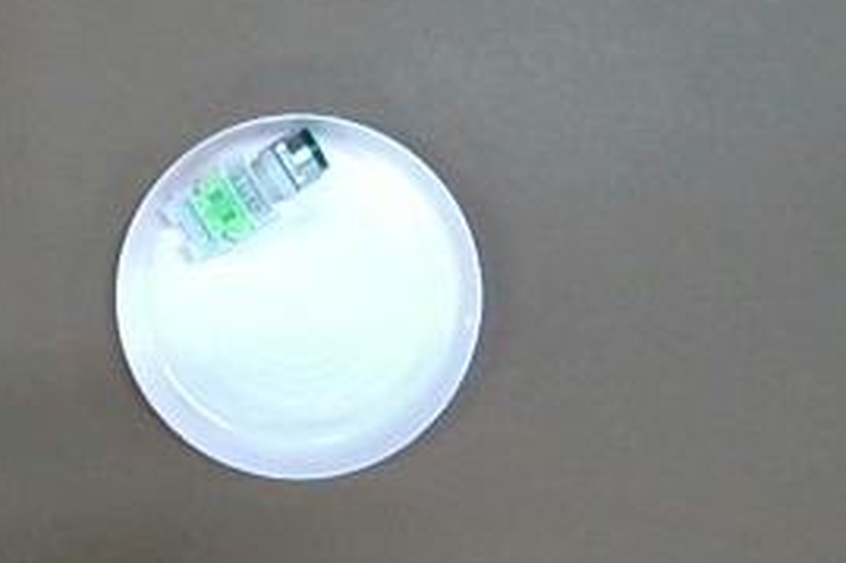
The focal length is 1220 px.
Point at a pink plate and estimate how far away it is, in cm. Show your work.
Location: (306, 372)
Edge pixels: (114, 297), (482, 297)
Apparent size = 482 - 114 = 368 px
Real size ≈ 18.7 cm
Depth = focal length × real size / apparent size = 1220 × 18.7 / 368 = 62.0 cm
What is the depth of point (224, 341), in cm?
63.3
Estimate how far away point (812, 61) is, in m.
0.606
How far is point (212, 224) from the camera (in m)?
0.600
